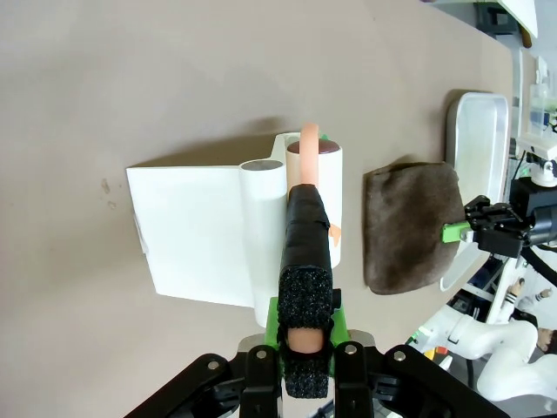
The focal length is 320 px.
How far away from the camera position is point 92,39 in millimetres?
156

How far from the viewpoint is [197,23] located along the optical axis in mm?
193

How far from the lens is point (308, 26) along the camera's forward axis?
246 millimetres

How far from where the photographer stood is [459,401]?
7.1 centimetres

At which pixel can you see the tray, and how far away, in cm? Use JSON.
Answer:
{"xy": [476, 131], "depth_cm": 50.2}

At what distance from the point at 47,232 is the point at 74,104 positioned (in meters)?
0.088

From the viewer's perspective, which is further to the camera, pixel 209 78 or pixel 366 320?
pixel 366 320

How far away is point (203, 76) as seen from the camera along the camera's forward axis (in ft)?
0.688

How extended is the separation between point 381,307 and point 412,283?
88 mm

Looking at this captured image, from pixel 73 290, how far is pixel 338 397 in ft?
0.672

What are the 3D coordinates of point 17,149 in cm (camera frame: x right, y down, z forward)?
(-16.6, -4.1, 14.9)

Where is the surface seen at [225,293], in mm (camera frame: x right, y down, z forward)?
(-37, 55, 215)

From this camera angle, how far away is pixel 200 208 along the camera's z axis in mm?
194

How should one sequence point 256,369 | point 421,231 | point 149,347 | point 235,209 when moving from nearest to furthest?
point 256,369
point 235,209
point 149,347
point 421,231

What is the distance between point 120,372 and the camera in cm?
23.4

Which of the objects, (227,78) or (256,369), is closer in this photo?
(256,369)

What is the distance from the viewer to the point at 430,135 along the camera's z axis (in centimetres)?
40.4

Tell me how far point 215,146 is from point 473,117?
48.7 centimetres
